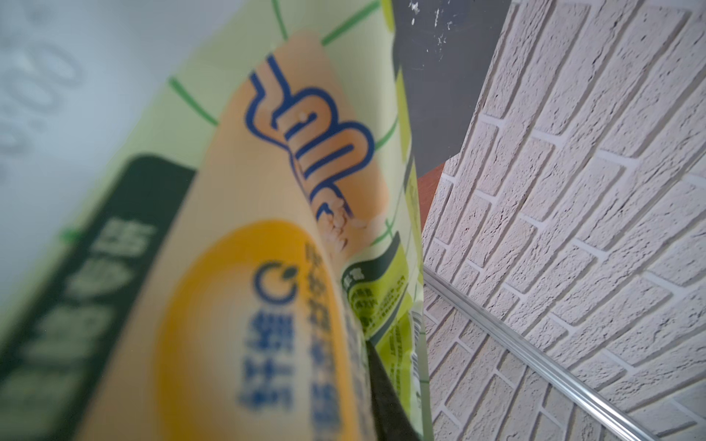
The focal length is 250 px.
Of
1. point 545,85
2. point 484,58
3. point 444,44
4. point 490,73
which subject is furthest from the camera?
point 490,73

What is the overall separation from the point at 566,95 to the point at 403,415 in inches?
20.80

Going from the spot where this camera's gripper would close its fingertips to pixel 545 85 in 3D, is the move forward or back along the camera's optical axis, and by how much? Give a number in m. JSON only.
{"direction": "forward", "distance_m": 0.313}

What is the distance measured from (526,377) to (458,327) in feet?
0.507

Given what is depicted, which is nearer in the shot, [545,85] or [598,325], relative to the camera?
[545,85]

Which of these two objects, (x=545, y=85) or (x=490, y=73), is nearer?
(x=545, y=85)

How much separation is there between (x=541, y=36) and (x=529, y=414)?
2.118ft

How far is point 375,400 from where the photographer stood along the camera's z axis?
0.067 meters

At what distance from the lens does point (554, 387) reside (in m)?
0.538

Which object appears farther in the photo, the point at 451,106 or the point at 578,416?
the point at 578,416

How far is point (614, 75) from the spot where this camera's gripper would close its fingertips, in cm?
52.0

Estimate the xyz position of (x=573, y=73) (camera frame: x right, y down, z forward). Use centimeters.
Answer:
(35.7, -20.4, 37.8)

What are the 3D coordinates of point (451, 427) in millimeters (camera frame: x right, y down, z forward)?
(210, 371, 466)

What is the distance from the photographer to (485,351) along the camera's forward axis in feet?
1.894

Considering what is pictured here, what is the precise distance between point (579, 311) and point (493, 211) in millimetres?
239

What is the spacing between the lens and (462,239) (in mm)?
628

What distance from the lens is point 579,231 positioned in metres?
0.450

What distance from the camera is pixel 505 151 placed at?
487 millimetres

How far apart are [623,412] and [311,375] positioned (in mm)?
813

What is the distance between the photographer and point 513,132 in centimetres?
46.6

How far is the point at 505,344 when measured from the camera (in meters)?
0.591

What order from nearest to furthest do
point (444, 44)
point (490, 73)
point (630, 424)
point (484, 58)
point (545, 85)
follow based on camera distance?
point (444, 44) < point (484, 58) < point (545, 85) < point (490, 73) < point (630, 424)

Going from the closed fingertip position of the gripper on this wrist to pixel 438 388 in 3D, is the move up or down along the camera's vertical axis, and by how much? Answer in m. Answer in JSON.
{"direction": "down", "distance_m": 0.282}

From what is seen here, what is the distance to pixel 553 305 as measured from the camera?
525 millimetres

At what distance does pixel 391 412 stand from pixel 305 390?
0.031 meters

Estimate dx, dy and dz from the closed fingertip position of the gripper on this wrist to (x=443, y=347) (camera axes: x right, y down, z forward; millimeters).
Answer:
(235, 235, 482)

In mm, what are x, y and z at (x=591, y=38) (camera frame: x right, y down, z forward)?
(359, -236, 352)
